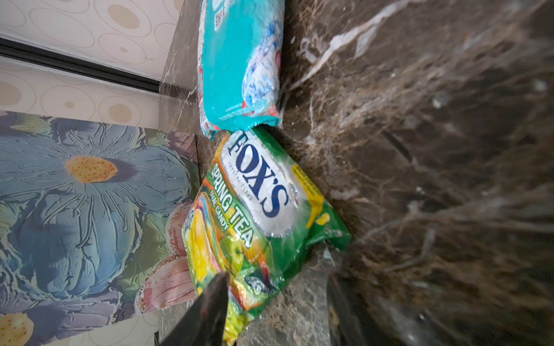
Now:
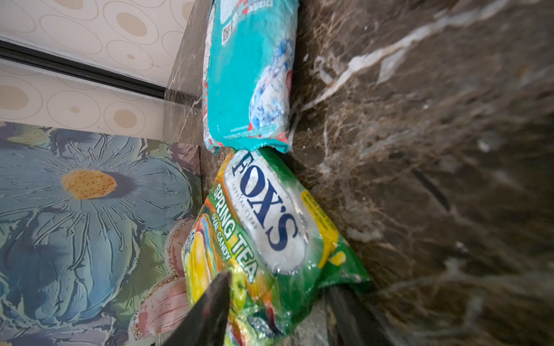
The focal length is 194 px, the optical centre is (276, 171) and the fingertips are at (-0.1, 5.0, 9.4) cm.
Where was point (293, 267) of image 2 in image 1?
[285, 230]
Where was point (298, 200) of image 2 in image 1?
[289, 172]
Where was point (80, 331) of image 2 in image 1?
[90, 304]
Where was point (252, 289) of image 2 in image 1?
[248, 253]
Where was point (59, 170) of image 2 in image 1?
[61, 156]
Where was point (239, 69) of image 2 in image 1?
[232, 51]
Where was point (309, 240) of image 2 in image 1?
[298, 205]
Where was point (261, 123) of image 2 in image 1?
[253, 99]
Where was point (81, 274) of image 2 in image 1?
[88, 252]
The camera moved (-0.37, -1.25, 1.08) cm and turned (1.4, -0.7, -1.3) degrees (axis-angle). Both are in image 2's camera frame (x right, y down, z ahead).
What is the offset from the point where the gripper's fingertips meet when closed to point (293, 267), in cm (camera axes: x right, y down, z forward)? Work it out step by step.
Match in image 1: (285, 230)
Lens distortion: small
Without the rotation = (285, 230) rotated by (-1.4, 0.7, 1.3) degrees = (286, 235)
Parallax in y = 235 - 267 = -32 px
Pixels from centre = 235 - 171 = 64 px
Depth = (focal length * move down - pixels from centre * move ahead) / parallax = (194 * (-1.25) - 64 * 1.08) / (-32) = (-242.5 - 69.12) / (-32) = -311.62 / (-32) = 9.7 cm
Right of the camera ~ 0.9 cm
Down from the camera ~ 4.5 cm
Offset = (right, down, depth) - fingertips = (0.9, 4.5, 9.7) - (-0.1, 5.0, 9.4) = (1.0, -0.5, 0.3) cm
If I closed now, would that point be between the fingertips? yes
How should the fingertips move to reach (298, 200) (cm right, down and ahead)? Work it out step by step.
Match in image 1: (289, 172)
Lens distortion: small
Without the rotation = (289, 172) rotated by (-1.4, 0.7, 1.3) degrees = (291, 177)
Parallax in y = 177 - 200 = -23 px
Pixels from centre = 177 - 171 = 6 px
Depth = (focal length * move down - pixels from centre * move ahead) / parallax = (194 * (-1.25) - 6 * 1.08) / (-23) = (-242.5 - 6.48) / (-23) = -248.98 / (-23) = 10.8 cm
Right of the camera = (x - centre x) * depth / focal length = (298 - 276) * 10.8 / 194 = 1.2 cm
Down from the camera = (y - centre y) * depth / focal length = (200 - 171) * 10.8 / 194 = 1.6 cm
Offset = (right, down, depth) - fingertips = (1.2, 1.6, 10.8) - (-0.1, 5.0, 9.4) = (1.3, -3.4, 1.4) cm
If I closed now, would that point be between the fingertips? no
